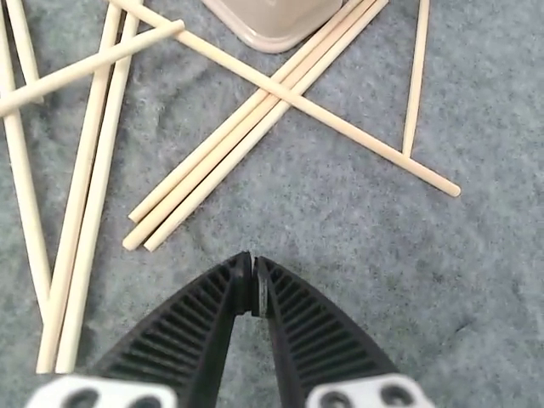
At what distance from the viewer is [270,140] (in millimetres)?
182

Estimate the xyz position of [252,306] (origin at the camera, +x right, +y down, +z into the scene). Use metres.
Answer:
(-0.009, 0.033, 0.124)

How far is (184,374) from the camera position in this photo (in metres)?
0.082

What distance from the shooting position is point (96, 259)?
0.146 metres

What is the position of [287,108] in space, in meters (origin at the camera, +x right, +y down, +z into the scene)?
(0.004, -0.047, 0.187)

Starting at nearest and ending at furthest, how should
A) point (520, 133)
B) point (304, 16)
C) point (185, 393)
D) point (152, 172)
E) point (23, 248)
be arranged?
point (185, 393) < point (23, 248) < point (152, 172) < point (304, 16) < point (520, 133)

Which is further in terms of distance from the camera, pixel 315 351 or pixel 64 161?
pixel 64 161

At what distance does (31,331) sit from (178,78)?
11.9 centimetres

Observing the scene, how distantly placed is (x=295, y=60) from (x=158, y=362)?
0.521 feet

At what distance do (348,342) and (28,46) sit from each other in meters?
0.174

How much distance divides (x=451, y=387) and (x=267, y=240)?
0.101 meters

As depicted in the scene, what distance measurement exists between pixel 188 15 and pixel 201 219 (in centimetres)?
10.5

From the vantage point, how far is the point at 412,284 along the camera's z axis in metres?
0.177

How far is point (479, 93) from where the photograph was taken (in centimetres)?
22.6

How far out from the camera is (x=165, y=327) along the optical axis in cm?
9.6

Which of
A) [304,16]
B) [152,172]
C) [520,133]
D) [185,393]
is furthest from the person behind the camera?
[520,133]

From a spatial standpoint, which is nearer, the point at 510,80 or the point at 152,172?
the point at 152,172

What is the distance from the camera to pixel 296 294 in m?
0.113

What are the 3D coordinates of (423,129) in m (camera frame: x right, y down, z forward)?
(0.077, -0.040, 0.207)

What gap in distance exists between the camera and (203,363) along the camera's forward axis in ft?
0.283

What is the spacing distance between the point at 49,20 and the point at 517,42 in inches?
10.65

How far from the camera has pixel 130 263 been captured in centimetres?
14.9

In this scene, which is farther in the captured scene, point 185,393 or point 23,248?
point 23,248
